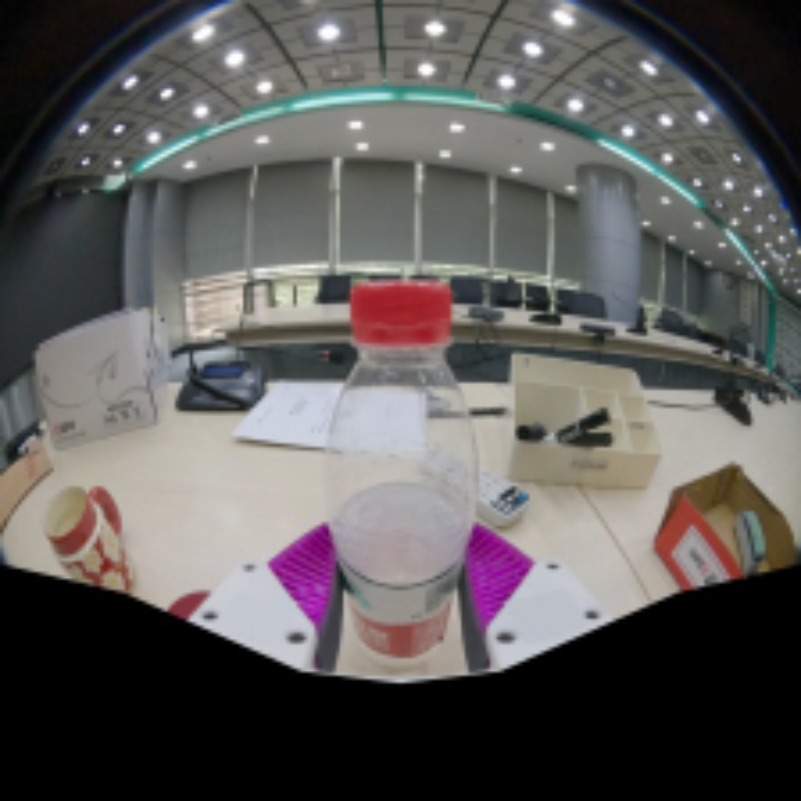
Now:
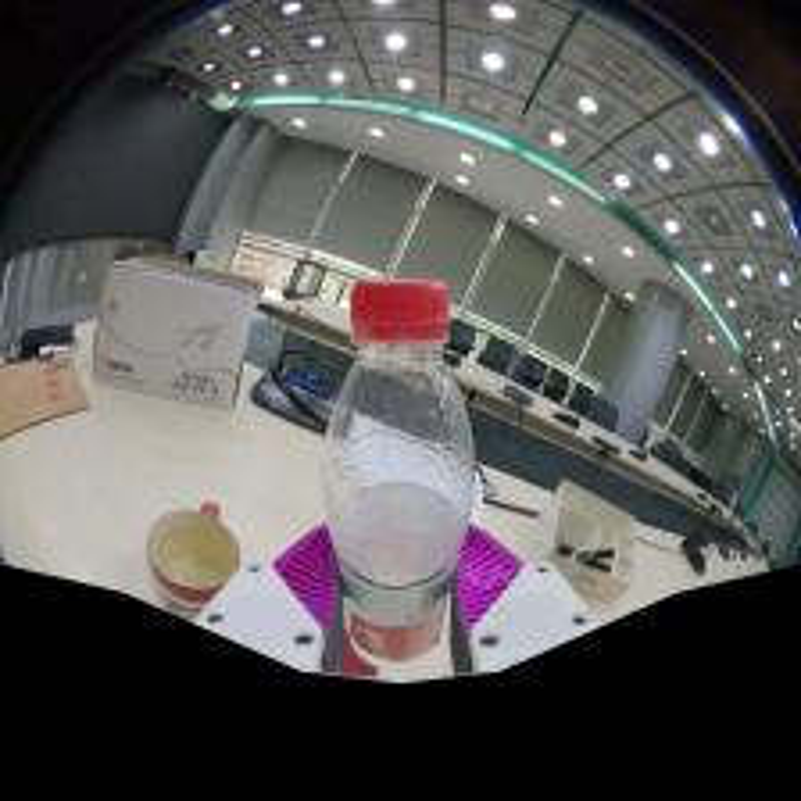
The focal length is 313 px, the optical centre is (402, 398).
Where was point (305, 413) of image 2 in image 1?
[221, 398]
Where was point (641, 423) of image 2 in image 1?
[633, 304]
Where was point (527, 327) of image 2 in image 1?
[486, 255]
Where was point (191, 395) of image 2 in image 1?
[122, 424]
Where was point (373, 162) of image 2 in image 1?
[274, 167]
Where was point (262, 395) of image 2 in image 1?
[185, 400]
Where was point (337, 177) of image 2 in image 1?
[248, 195]
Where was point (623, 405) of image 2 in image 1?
[607, 292]
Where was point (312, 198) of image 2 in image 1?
[233, 224]
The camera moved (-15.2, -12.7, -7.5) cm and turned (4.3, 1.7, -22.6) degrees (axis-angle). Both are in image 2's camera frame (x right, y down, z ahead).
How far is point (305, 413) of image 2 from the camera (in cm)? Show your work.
Same point in image 1: (221, 398)
Lens distortion: too large to triangulate
Depth by eye ~ 58.8 cm
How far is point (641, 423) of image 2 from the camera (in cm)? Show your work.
Same point in image 1: (633, 304)
Lens distortion: too large to triangulate
Depth by eye ~ 348.3 cm
